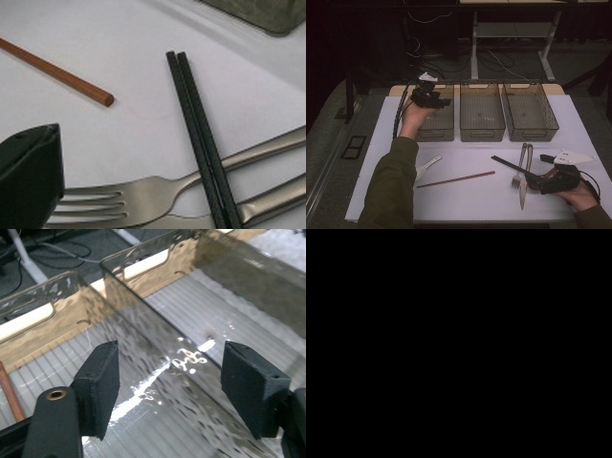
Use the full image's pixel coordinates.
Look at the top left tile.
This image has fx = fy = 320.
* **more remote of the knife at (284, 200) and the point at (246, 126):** The point at (246, 126)
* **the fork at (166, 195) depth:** 15.4cm
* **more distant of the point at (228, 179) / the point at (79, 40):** The point at (79, 40)
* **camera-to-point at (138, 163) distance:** 17.1cm
